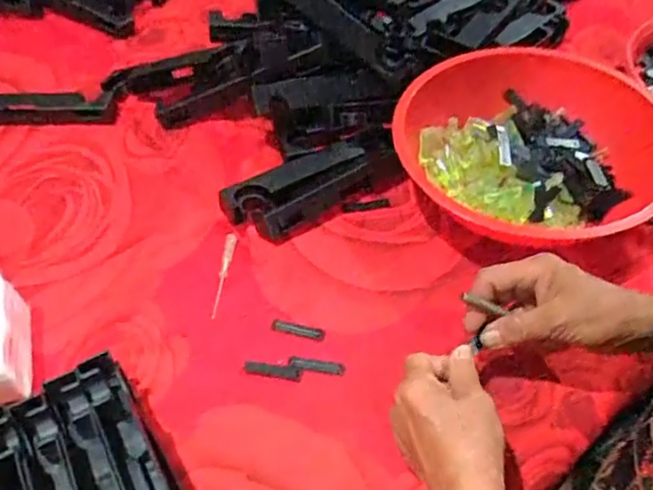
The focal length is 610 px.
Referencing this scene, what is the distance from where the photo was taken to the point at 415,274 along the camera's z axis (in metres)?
0.540

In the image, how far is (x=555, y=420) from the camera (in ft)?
1.498

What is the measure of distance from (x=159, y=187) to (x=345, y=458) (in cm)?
34.3

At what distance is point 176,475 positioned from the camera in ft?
1.405

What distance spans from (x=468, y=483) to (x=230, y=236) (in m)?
0.313

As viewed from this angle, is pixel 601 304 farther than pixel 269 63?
No

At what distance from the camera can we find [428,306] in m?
0.520

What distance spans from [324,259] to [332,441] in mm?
170

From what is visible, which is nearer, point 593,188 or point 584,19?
point 593,188

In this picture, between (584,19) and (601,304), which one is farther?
(584,19)

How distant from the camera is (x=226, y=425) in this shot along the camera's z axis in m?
0.450

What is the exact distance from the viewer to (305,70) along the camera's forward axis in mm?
636

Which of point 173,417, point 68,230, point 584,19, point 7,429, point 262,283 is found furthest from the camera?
point 584,19

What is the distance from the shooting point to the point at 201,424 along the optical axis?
17.77 inches

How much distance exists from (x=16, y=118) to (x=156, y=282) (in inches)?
12.35

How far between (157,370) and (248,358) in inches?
2.95

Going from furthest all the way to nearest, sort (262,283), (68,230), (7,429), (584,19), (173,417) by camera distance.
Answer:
1. (584,19)
2. (68,230)
3. (262,283)
4. (173,417)
5. (7,429)

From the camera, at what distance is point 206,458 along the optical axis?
1.425ft

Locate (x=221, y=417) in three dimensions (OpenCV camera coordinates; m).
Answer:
(-0.079, 0.130, 0.454)

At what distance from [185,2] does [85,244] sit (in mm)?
460

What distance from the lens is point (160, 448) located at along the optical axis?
446mm

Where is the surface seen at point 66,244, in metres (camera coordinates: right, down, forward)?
(-0.248, -0.001, 0.580)

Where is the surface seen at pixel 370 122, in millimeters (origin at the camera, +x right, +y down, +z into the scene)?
(46, -128, 642)
